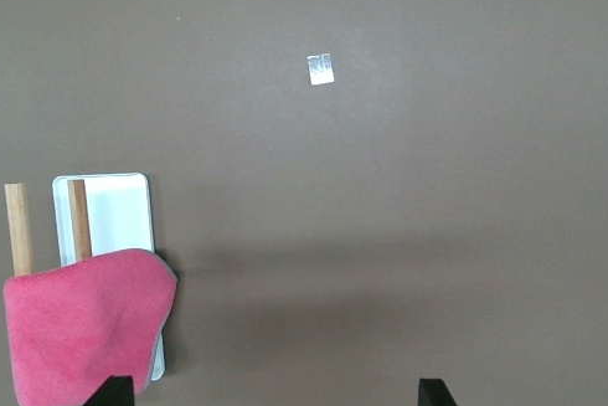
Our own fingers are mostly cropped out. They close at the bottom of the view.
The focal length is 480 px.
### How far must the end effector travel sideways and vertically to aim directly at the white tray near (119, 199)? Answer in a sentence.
Move 20.1 cm to the left and 3.6 cm up to align with the white tray.

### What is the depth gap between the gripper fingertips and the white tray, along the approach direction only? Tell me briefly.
37.4 cm from the fingertips.

